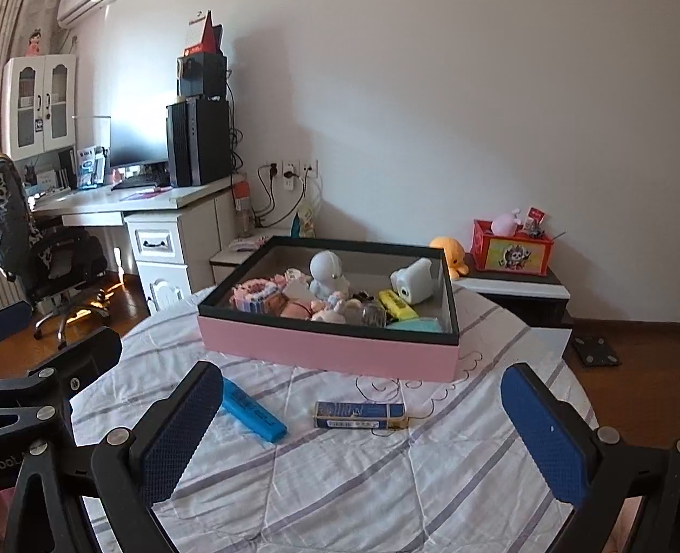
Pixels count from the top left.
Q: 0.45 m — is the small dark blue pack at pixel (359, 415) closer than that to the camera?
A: Yes.
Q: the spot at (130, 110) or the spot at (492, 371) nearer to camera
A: The spot at (492, 371).
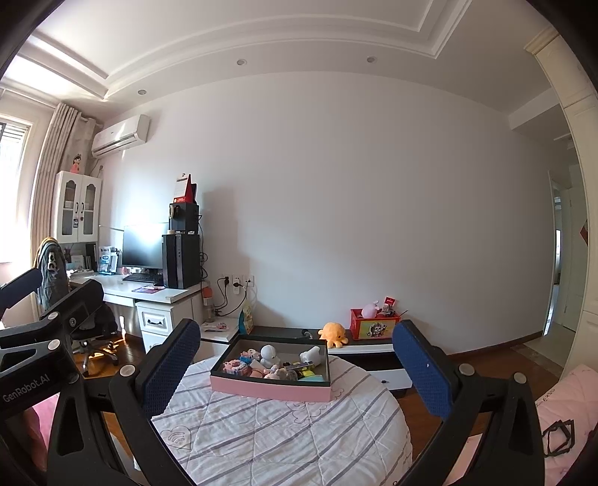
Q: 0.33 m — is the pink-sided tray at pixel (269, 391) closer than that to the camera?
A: No.
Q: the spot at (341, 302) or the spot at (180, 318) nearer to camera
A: The spot at (180, 318).
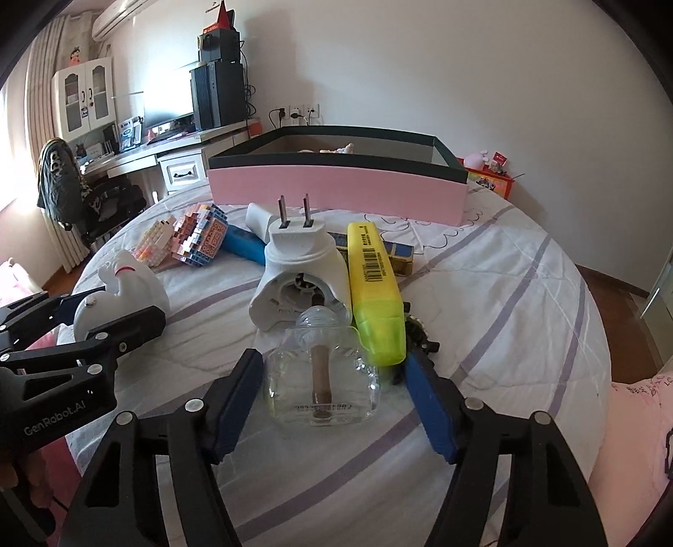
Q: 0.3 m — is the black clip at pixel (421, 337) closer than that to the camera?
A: Yes.
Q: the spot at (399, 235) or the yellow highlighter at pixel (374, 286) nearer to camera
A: The yellow highlighter at pixel (374, 286).
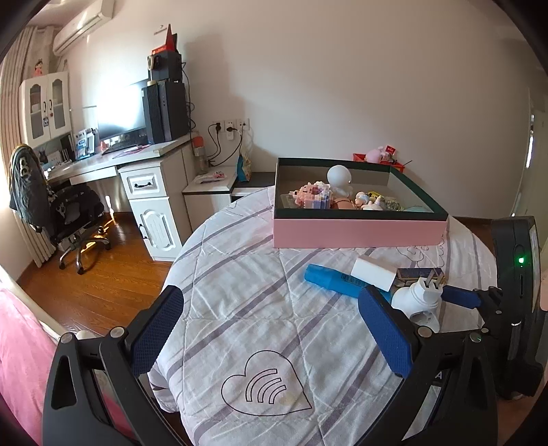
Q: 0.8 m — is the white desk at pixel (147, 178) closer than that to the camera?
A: No.
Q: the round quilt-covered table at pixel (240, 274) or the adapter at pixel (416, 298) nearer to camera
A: The adapter.
